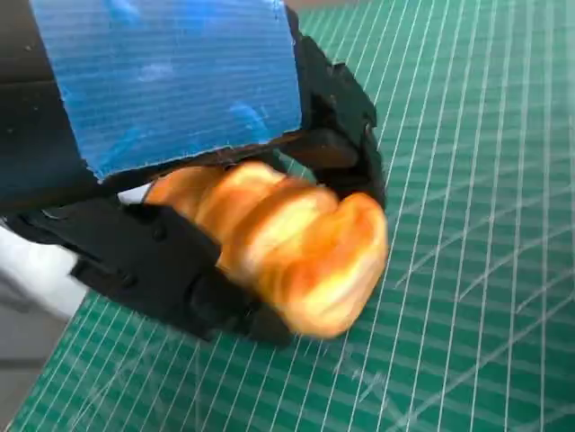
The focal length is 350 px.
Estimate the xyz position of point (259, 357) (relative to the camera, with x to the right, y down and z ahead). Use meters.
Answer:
(-0.012, 0.061, 0.153)

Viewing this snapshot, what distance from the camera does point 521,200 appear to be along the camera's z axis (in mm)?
151

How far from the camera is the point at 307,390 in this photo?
14.0 cm

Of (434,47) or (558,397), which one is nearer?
(558,397)

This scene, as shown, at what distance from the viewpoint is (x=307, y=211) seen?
0.124m

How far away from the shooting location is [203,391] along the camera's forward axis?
0.154 meters

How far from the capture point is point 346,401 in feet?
0.435

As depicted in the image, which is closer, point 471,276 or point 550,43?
point 471,276

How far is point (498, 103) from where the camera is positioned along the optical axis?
7.23 inches

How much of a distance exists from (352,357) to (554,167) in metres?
0.121

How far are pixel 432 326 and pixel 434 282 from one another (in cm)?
1.8

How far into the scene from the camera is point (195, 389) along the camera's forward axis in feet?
0.509

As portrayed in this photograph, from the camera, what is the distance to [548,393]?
4.48 inches

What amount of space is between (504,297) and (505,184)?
0.054 m

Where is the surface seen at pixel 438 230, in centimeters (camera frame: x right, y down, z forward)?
(6.8, 0.6, 15.7)

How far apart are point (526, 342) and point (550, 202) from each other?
62mm

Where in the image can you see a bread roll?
(287, 244)
